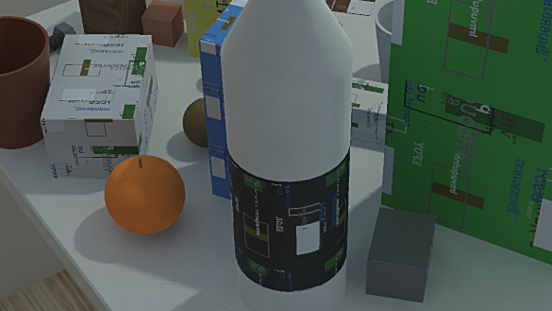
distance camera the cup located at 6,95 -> 0.940 meters
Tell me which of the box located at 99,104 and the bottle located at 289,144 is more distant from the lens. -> the box
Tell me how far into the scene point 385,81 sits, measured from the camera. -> 1.032 meters
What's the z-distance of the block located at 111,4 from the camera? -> 1.061 meters
